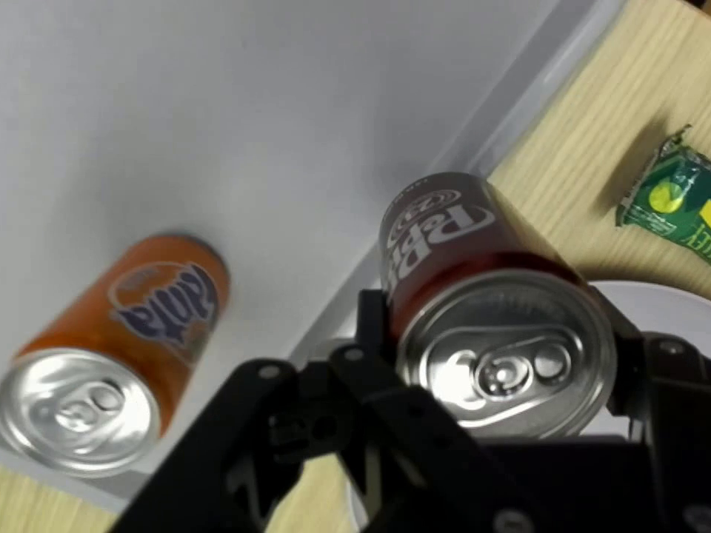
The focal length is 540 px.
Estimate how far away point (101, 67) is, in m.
0.237
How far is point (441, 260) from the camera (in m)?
0.144
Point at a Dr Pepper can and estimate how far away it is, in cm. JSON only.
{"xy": [444, 230], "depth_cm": 16.0}
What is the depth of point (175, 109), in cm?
24.5
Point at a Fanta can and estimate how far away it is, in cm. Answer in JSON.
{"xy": [152, 312], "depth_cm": 20.3}
